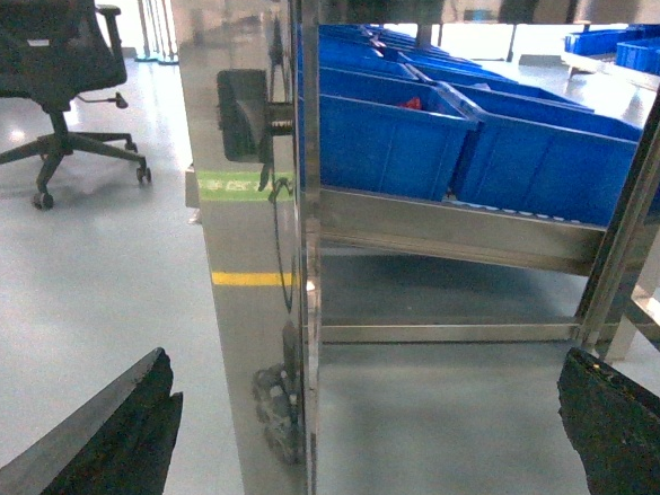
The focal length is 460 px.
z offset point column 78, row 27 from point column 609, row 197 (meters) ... 0.63
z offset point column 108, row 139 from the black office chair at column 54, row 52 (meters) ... 0.54
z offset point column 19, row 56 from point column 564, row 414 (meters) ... 1.31
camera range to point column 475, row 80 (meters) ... 1.52
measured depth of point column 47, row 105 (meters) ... 1.52
